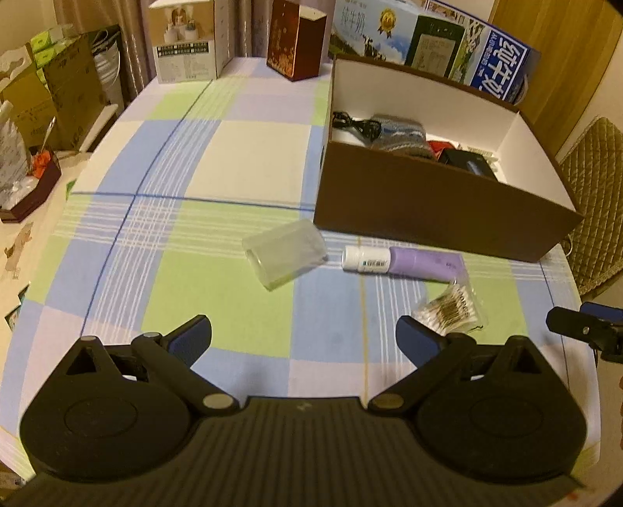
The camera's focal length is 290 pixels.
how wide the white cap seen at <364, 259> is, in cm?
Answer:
2.6 centimetres
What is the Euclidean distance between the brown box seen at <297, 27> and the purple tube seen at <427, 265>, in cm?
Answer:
45.3 centimetres
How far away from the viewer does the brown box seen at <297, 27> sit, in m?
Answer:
0.410 metres
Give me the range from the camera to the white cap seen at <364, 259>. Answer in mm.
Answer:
286 millimetres
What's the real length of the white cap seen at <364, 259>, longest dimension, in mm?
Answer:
50 millimetres
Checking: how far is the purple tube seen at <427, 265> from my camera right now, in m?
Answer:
0.291 metres
